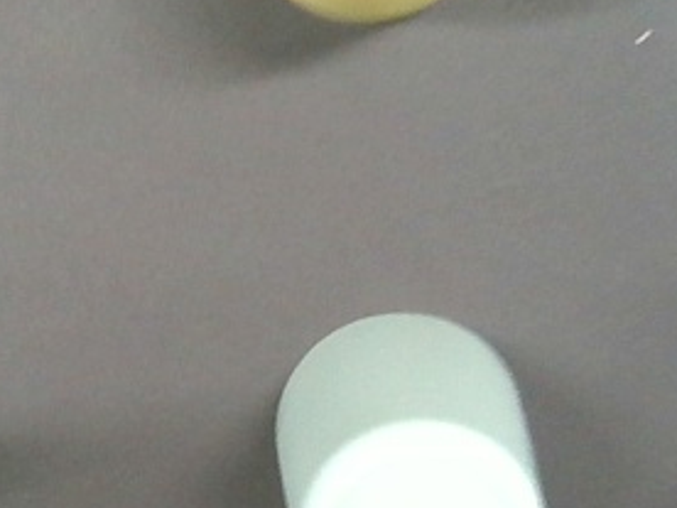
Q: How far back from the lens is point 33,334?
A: ~29.1 cm
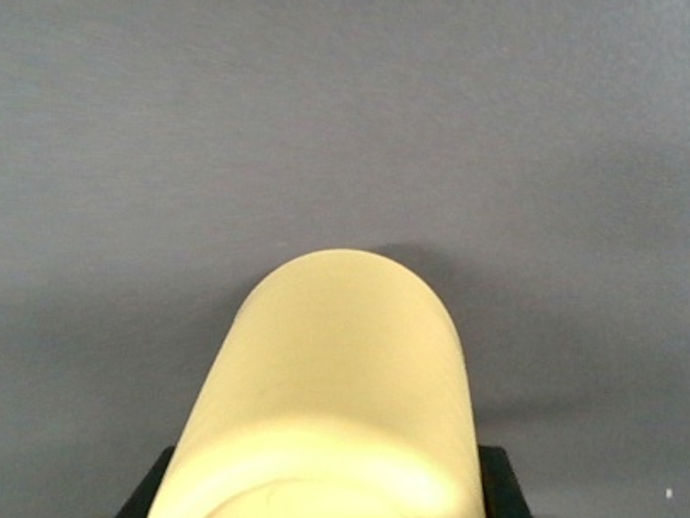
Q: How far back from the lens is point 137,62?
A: ~19.1 cm
